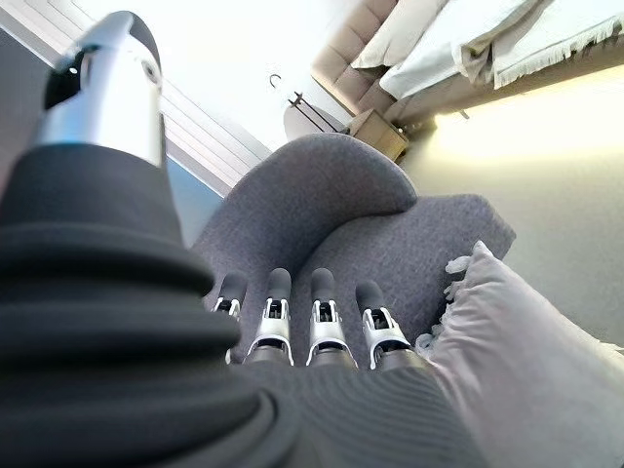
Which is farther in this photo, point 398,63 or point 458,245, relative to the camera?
point 398,63

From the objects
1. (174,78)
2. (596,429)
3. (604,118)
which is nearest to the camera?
(596,429)

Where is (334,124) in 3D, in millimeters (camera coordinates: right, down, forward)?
(326, -654, 2265)

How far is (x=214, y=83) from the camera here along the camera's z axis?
2.011m

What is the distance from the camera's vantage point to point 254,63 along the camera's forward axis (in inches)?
81.02

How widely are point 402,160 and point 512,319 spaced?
1.635 metres

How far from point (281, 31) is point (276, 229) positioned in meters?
1.599

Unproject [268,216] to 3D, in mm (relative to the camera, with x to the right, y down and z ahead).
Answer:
(-85, 19, 1122)

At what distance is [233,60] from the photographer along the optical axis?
2.025 meters

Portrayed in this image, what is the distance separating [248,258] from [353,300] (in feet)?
1.541

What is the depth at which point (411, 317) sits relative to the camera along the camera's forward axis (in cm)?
60.1

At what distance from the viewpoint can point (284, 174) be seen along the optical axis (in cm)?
108.6

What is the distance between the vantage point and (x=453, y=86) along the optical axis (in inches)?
59.19

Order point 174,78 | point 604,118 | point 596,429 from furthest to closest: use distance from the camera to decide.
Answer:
point 174,78, point 604,118, point 596,429

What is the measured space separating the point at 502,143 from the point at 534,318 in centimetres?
106.5

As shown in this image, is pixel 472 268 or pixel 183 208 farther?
pixel 183 208

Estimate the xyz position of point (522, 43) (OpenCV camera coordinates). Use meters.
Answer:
(0.806, -0.585, 1.082)

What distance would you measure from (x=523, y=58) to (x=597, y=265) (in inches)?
29.65

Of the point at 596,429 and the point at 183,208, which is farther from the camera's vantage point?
the point at 183,208

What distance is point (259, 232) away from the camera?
3.648 ft

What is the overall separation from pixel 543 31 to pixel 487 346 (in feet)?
3.529

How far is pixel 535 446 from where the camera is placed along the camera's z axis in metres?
0.451

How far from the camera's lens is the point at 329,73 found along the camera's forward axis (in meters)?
2.170
